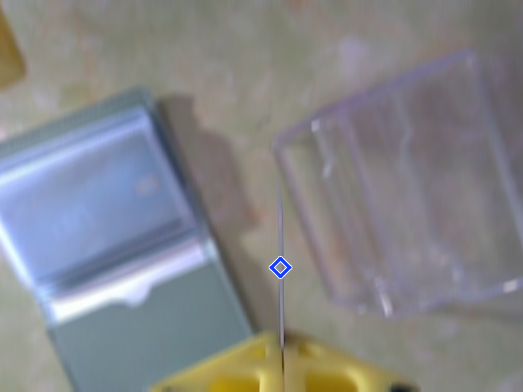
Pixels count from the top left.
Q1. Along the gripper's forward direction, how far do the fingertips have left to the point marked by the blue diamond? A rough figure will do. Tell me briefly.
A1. Estimated 103 mm.

